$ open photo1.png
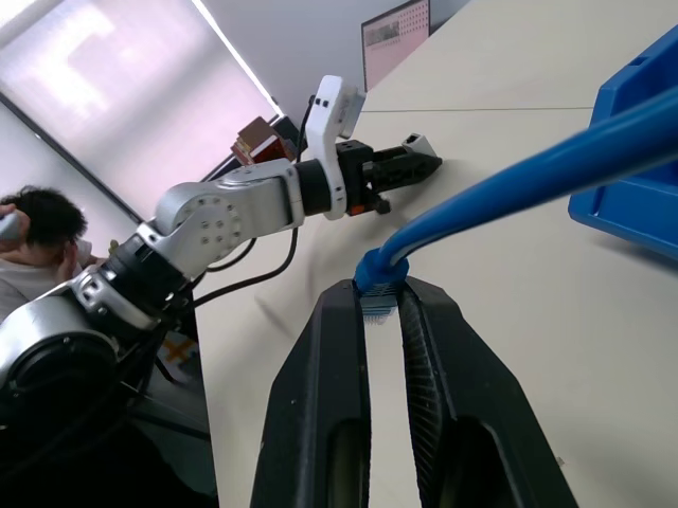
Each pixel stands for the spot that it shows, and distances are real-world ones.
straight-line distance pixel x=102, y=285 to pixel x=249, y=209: 11.8 cm
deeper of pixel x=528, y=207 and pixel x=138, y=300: pixel x=138, y=300
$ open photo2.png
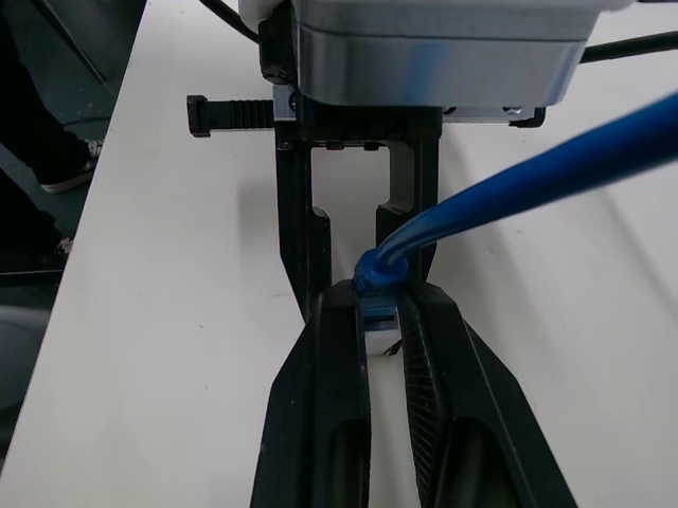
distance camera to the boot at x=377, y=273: 8.6 cm
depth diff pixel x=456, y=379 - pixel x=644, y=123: 2.5 cm
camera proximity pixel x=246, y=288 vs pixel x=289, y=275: pixel x=289, y=275
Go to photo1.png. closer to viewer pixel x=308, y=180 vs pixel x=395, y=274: pixel x=395, y=274
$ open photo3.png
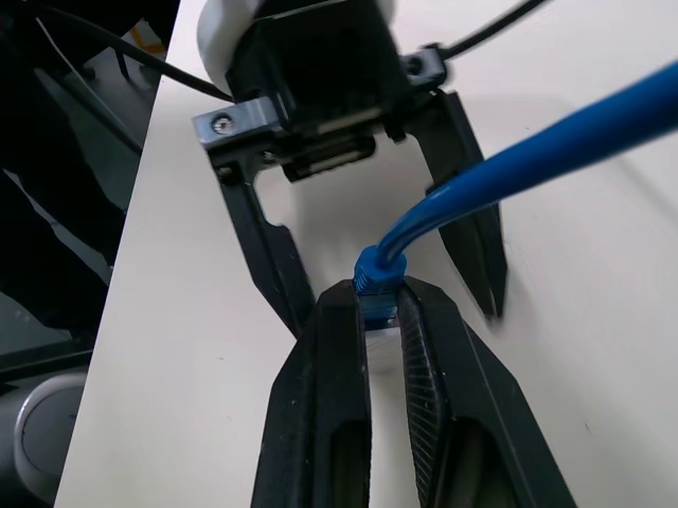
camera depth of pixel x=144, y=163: 23.8 cm
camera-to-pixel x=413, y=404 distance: 7.4 cm
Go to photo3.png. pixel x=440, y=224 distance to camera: 6.3 cm
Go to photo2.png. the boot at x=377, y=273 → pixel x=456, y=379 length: 2.8 cm
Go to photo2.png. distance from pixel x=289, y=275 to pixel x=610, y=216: 15.2 cm
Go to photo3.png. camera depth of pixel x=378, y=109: 11.8 cm
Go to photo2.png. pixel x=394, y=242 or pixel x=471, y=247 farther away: pixel x=471, y=247
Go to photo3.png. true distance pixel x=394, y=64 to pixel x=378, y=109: 1.3 cm
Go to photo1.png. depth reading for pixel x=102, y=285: 29.3 cm
